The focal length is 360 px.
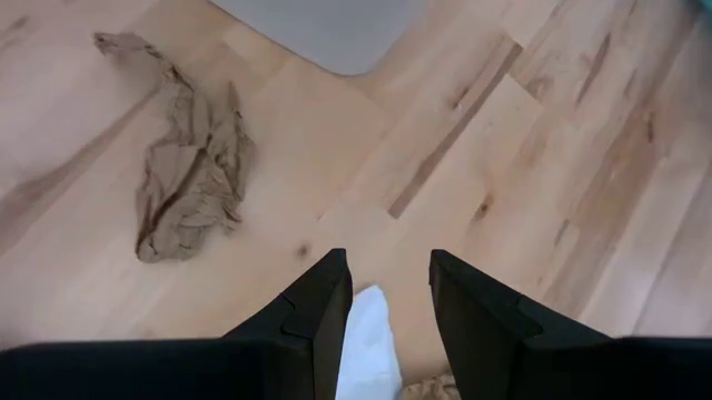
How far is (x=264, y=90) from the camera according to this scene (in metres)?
0.246

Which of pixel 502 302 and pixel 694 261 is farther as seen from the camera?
pixel 694 261

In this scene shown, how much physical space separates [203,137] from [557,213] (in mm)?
279

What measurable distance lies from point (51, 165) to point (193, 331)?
5.01 inches

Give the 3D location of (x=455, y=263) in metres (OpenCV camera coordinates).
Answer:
(0.025, 0.016, 0.093)

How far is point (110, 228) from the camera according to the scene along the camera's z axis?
0.211 meters

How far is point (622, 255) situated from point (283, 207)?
294 mm

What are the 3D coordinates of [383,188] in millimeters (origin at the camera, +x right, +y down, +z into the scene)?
(17, -11, 260)

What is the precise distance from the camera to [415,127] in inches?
10.79

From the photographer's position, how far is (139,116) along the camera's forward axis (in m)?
0.223

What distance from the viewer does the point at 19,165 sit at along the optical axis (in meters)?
0.203

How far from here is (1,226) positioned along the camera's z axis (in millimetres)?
197

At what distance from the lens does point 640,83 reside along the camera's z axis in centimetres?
34.7

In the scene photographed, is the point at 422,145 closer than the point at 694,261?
Yes

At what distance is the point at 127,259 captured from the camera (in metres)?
0.211

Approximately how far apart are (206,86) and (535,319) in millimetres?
238

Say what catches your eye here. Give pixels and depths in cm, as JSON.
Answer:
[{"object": "brown wad", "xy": [190, 179], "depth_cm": 21.6}, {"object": "white wad", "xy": [367, 345], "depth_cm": 23.6}]

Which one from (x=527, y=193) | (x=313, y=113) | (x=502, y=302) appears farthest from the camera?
(x=527, y=193)
